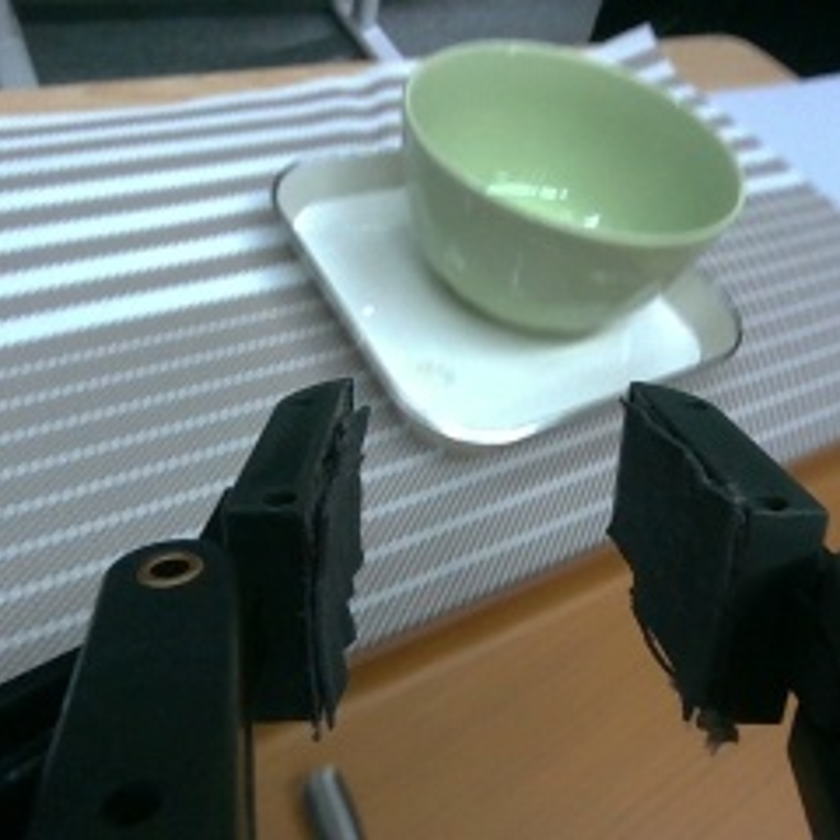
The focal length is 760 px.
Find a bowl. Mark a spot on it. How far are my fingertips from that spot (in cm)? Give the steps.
Where the fingertips would meet: pixel (485, 471), depth ≈ 11.4 cm
Bowl: pixel (572, 180), depth ≈ 31.8 cm
Forward = object depth - fingertip depth = 31.8 - 11.4 = 20.4 cm
Right of the fingertips ≈ 5.4 cm
Down from the fingertips ≈ -10.8 cm
Straight-line distance = √(forward² + right² + down²) = √(20.4² + 5.4² + (-10.8)²) = 23.7 cm
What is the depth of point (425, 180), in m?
0.248
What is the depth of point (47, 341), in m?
0.247
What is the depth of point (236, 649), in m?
0.061
